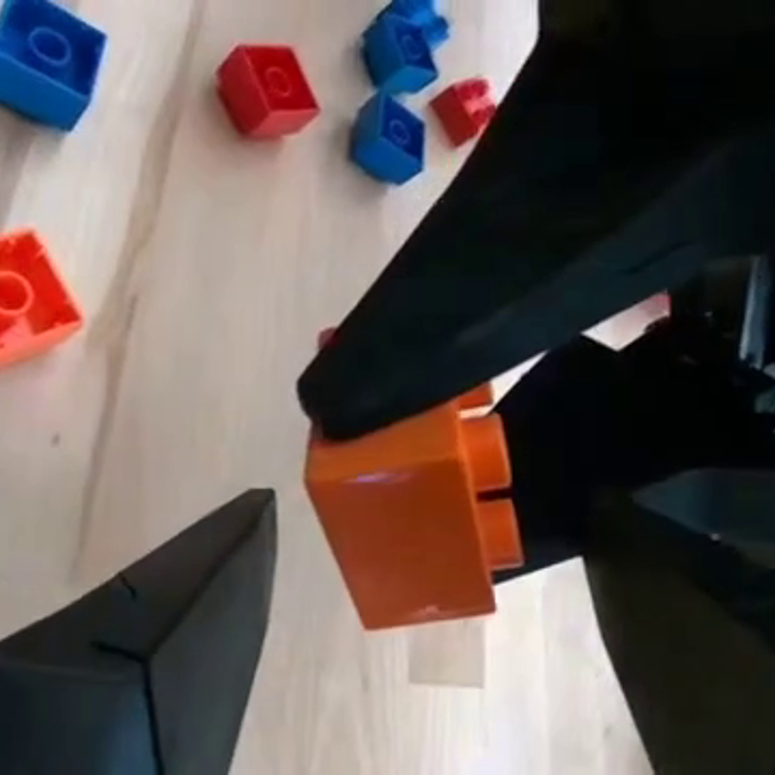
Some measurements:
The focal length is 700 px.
For the blue block seen at 39,72 to end up at the red block seen at 263,87, does it shift right or left?
right
What horizontal direction, left or right, takes the blue cube seen at 397,52 to the blue block seen at 39,72 in this picture?
left
If the robot picked up the blue block seen at 39,72 and carried it to the blue cube seen at 397,52, would that object end up farther from the camera or closer to it than where it started?
farther
